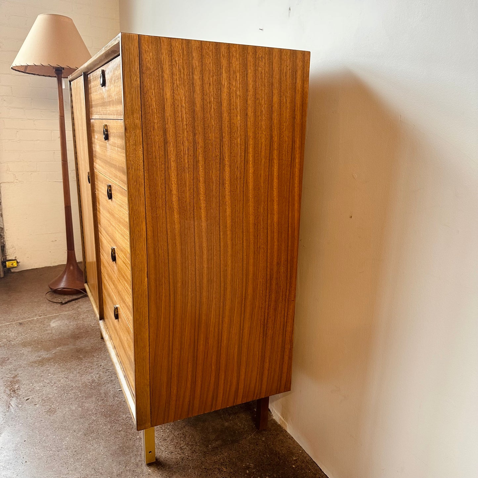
the turned wooden lamp base located at (71, 267) distance from lens: 11 ft.
lens-to-wooden dresser located at (192, 220) distance: 6 ft.
depth of the floor lamp located at (59, 63): 10 ft.
